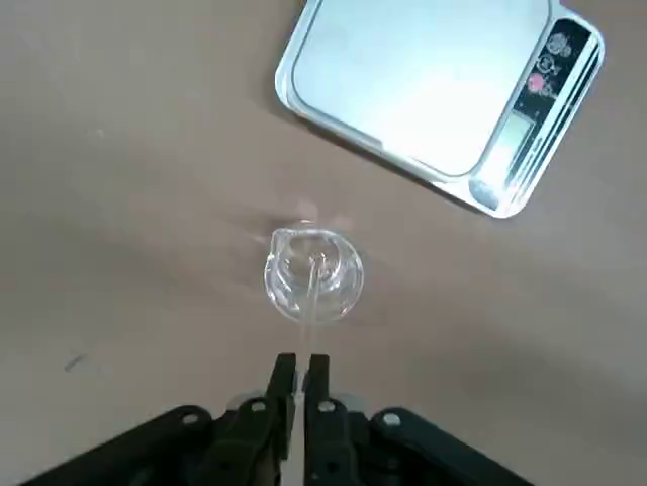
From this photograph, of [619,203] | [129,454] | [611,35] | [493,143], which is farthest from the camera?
[619,203]

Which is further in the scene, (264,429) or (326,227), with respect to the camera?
(326,227)

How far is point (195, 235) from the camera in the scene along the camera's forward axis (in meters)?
0.291

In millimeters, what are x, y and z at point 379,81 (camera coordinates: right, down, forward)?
(35, -107, 251)

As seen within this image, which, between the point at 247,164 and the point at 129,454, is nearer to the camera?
the point at 129,454

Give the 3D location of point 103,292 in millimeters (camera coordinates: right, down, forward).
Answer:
(-166, 33, 292)

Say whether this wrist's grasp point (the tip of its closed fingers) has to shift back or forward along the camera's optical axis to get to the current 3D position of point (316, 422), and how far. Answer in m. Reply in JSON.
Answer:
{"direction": "back", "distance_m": 0.055}

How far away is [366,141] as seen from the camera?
0.846 ft

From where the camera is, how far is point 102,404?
309 millimetres

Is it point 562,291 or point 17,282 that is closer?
point 17,282

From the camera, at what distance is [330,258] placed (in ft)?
0.924

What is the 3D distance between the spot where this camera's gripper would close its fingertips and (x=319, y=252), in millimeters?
133

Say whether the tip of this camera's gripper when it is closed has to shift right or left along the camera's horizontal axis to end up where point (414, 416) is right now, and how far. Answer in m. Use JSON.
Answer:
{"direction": "right", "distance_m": 0.032}

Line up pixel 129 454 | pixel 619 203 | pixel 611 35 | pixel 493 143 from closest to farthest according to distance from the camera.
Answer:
pixel 129 454 < pixel 493 143 < pixel 611 35 < pixel 619 203

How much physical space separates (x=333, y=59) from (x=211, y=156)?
0.108m

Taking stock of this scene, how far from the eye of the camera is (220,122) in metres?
0.278

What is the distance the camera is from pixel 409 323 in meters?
0.322

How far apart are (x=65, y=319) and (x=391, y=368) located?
0.848 ft

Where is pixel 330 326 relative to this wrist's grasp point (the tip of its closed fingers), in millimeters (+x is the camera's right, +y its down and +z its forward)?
(12, 12, 159)

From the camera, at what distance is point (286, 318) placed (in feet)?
1.021

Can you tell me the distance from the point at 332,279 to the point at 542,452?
0.270 metres

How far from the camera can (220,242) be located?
0.965 ft

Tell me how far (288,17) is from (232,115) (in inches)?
3.06

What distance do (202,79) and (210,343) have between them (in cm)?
19.6

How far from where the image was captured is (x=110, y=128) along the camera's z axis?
27.2 cm

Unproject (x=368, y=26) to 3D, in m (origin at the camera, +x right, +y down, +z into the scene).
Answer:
(0.027, -0.139, 0.245)

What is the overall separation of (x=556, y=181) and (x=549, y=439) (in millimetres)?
235
